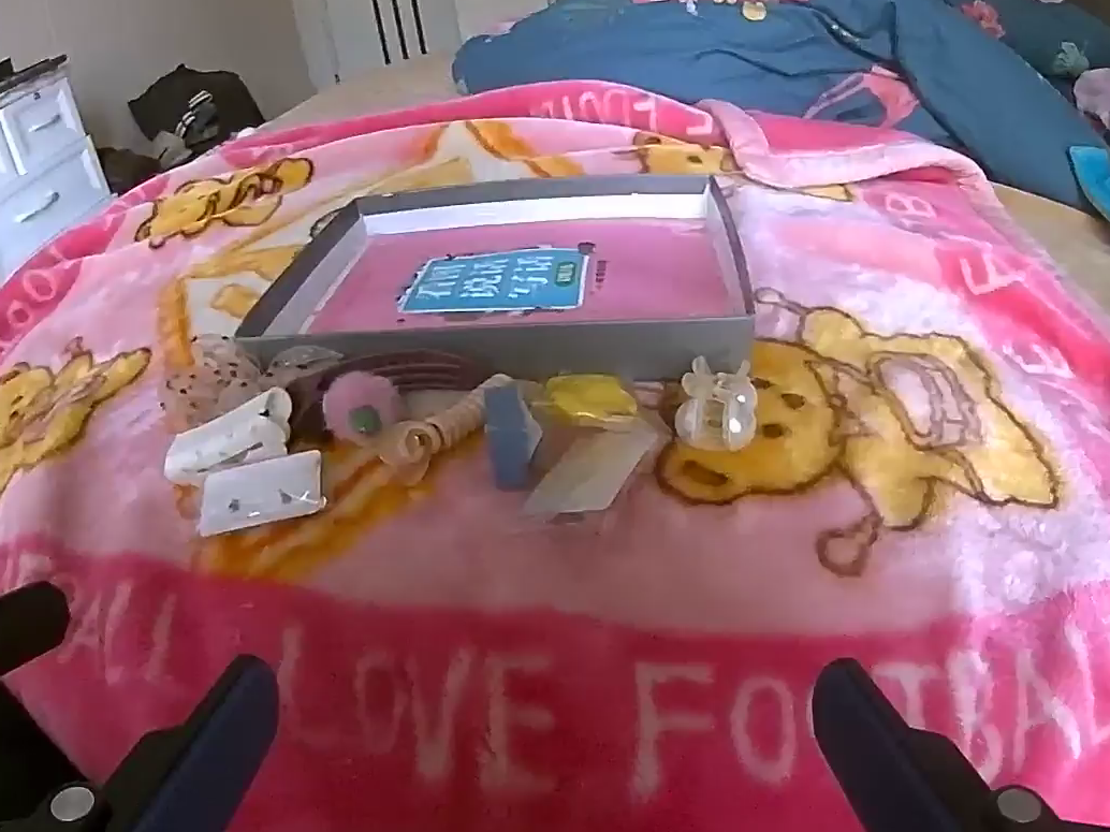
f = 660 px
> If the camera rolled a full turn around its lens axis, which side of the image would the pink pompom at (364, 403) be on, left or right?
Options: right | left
left
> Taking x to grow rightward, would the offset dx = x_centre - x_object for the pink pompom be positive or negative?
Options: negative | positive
positive
